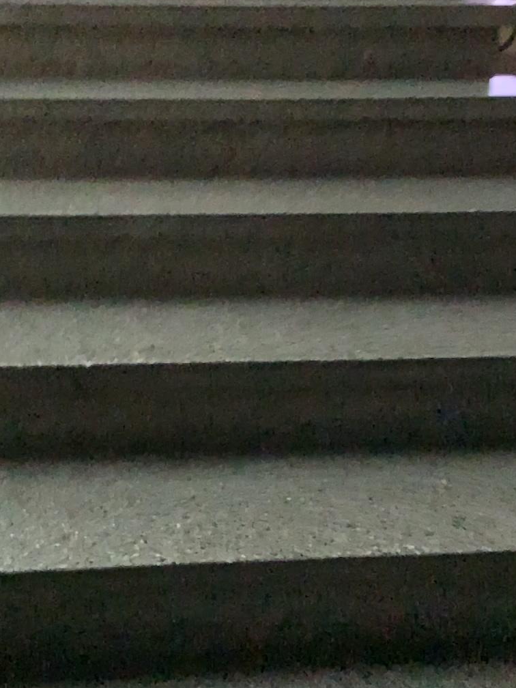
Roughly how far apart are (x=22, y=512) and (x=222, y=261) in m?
0.63

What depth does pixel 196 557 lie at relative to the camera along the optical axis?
56.4 inches

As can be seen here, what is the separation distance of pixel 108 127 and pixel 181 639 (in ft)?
3.50

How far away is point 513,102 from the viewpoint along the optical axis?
7.37 feet

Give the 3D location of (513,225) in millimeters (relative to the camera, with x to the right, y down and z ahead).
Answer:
(455, -213, 1971)

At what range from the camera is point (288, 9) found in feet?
8.09

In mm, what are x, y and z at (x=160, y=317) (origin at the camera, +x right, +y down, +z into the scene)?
(-164, -45, 1822)

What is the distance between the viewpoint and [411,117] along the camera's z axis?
2197 millimetres

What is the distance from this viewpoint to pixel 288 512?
5.07ft

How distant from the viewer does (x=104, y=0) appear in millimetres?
2447

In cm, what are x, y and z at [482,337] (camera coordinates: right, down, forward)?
(36, -1, 178)

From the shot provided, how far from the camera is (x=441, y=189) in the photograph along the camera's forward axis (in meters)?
2.15

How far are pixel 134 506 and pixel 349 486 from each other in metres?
0.32

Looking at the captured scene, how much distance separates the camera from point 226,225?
1.92m

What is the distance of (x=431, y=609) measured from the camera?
5.00 ft
